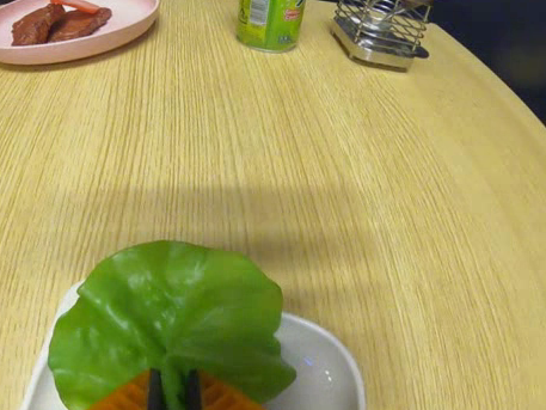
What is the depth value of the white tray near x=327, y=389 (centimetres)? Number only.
16
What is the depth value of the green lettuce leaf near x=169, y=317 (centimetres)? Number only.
15
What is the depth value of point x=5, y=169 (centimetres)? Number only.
22
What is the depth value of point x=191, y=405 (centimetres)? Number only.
11
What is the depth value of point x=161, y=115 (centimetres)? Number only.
28
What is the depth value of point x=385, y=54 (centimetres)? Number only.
36
